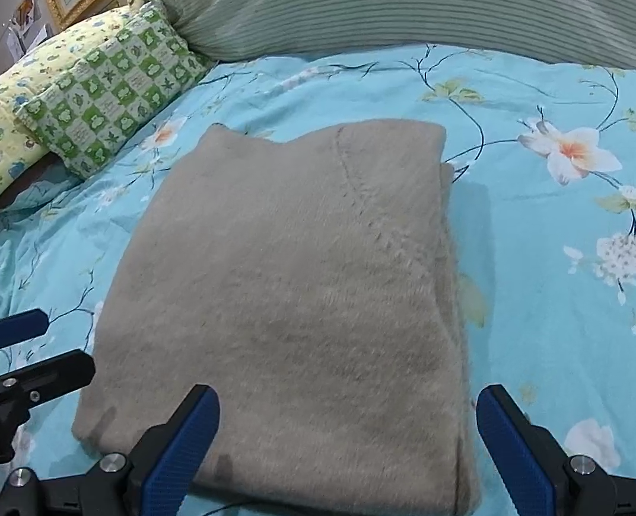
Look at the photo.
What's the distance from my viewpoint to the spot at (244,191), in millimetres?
228 millimetres.
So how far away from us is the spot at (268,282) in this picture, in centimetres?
18.1 centimetres.
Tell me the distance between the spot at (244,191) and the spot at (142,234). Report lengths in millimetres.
74 millimetres.
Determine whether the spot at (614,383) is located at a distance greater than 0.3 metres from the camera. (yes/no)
No.
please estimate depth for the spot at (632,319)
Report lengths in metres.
0.152 metres.
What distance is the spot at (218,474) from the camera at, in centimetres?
13.5 centimetres.
